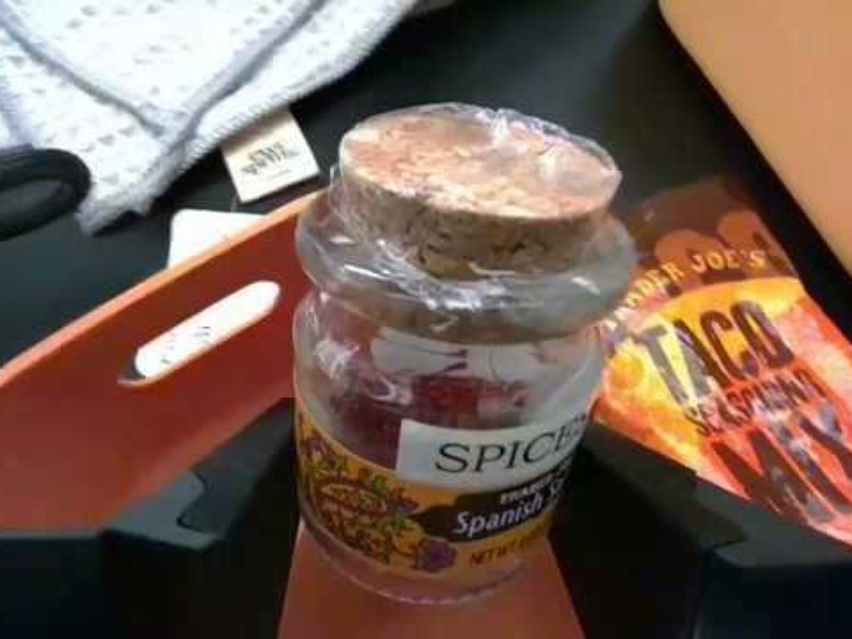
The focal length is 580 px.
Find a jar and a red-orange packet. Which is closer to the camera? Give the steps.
Jar: pixel (469, 256), depth ≈ 6.2 cm
Red-orange packet: pixel (741, 387), depth ≈ 13.4 cm
Depths: 6.2 < 13.4
Answer: jar
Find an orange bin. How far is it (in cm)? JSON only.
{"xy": [70, 437], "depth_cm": 11.5}
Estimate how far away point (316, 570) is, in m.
0.134
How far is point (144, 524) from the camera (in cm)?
6.1
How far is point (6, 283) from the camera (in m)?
0.166
